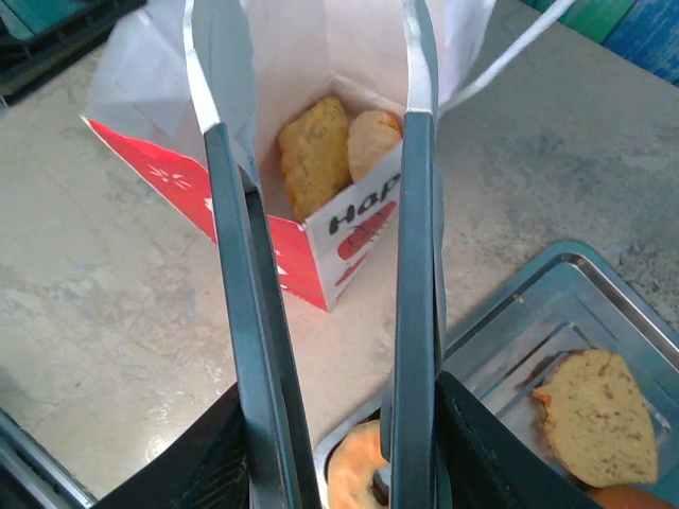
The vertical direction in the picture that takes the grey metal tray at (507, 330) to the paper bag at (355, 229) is up.
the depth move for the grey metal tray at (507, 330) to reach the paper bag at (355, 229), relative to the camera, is closer
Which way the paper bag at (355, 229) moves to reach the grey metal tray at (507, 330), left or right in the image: right.
